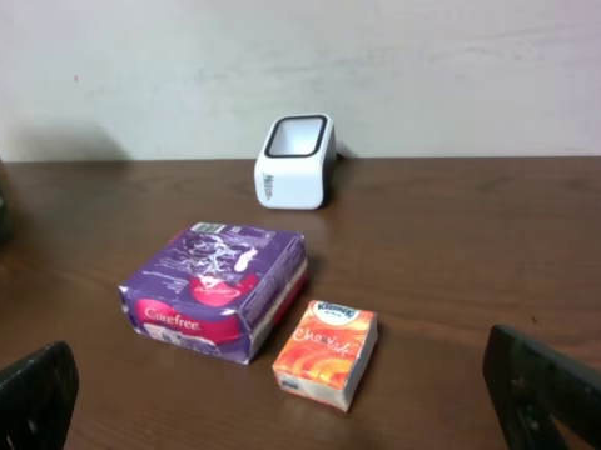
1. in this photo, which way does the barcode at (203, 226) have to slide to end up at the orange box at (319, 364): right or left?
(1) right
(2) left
(1) right
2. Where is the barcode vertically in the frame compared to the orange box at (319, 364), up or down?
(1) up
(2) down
(1) up
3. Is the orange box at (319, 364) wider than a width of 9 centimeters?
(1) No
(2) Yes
(1) No
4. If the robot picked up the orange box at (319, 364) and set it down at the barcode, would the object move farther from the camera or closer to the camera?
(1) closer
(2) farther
(2) farther
